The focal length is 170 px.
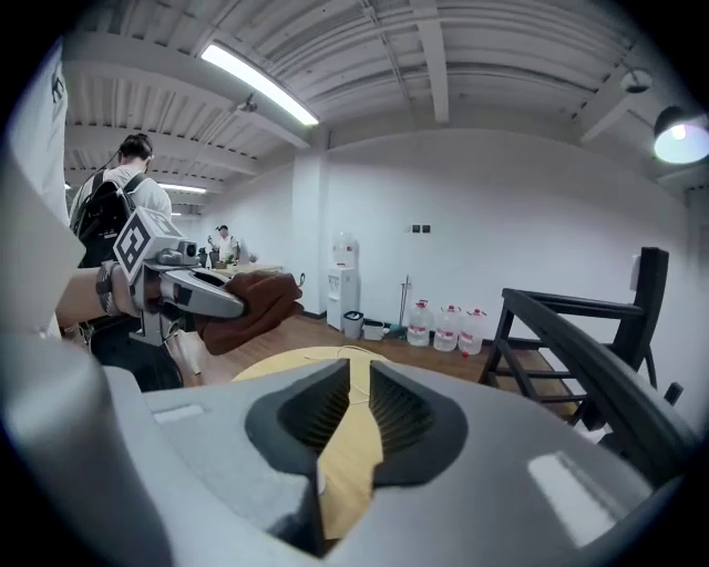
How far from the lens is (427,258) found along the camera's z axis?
5.581 ft

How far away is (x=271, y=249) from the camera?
2.590m

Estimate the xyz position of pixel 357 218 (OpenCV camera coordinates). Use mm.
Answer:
(-21, -729, 1928)

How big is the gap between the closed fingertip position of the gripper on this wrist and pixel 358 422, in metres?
0.334

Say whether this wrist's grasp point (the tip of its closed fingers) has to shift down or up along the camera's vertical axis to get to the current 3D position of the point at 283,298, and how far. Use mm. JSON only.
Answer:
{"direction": "up", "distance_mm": 30}

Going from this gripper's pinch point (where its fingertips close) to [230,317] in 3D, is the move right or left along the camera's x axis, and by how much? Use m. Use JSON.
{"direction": "left", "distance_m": 0.128}

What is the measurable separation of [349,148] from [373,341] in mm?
2362

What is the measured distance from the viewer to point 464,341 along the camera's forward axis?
4.948ft

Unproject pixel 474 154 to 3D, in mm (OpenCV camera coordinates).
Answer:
(1179, -1278, 1260)

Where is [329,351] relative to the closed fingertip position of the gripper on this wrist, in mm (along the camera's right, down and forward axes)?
(-100, 210, 469)

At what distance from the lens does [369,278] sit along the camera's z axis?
6.595ft

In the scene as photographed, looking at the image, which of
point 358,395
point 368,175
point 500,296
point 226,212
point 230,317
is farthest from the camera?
point 226,212

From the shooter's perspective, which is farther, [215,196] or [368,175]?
[215,196]

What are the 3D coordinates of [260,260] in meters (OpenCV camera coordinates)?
(-1.778, -0.341, 2.764)

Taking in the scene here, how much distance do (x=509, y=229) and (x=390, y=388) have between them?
195.5cm

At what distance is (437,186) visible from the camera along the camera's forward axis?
59.49 inches

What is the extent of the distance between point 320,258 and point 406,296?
1159 mm

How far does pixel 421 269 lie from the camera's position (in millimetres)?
1742

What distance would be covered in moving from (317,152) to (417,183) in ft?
4.366

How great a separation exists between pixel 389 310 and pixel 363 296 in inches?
14.25

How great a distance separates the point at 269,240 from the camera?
8.451 feet

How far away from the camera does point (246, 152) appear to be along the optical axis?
82.44 inches

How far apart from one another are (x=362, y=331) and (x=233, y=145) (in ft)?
11.126

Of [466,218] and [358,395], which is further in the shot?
[466,218]

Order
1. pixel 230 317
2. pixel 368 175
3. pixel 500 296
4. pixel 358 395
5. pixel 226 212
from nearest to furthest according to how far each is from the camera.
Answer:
pixel 230 317
pixel 358 395
pixel 500 296
pixel 368 175
pixel 226 212

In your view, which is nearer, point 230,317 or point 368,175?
point 230,317

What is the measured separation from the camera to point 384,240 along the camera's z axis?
1.854m
